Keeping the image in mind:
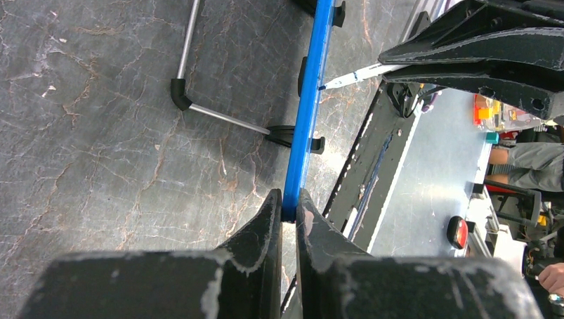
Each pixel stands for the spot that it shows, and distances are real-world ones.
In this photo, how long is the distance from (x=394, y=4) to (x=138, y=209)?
1.535 ft

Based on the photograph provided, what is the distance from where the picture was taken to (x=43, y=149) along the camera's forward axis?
0.633 feet

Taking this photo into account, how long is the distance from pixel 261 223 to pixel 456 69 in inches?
7.78

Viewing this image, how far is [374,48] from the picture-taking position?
17.24 inches

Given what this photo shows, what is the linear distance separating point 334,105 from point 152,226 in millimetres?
251

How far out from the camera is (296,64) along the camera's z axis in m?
0.335

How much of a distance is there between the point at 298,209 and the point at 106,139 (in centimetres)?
16.6

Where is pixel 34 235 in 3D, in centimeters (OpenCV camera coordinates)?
(-15.3, 4.7, 19.3)

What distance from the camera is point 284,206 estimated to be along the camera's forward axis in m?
0.117

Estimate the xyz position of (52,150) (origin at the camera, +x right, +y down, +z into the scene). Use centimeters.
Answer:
(-14.6, -0.6, 19.6)

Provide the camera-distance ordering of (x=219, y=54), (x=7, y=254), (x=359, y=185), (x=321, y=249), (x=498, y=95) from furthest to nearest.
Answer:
(x=359, y=185)
(x=219, y=54)
(x=498, y=95)
(x=7, y=254)
(x=321, y=249)

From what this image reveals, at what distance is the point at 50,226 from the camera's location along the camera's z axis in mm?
198

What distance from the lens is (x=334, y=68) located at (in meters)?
0.379

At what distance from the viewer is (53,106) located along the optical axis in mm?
195

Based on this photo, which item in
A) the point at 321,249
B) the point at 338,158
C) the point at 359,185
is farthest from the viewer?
the point at 359,185

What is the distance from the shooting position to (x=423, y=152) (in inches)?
22.35

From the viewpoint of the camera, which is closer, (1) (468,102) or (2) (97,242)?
(2) (97,242)

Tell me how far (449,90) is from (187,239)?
2.051 feet

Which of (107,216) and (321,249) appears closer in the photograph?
(321,249)

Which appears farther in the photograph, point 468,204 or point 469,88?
point 468,204

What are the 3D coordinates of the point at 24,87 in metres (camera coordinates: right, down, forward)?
(-0.154, -0.043, 0.186)

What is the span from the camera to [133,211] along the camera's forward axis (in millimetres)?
231

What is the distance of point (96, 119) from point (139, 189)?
0.058 m
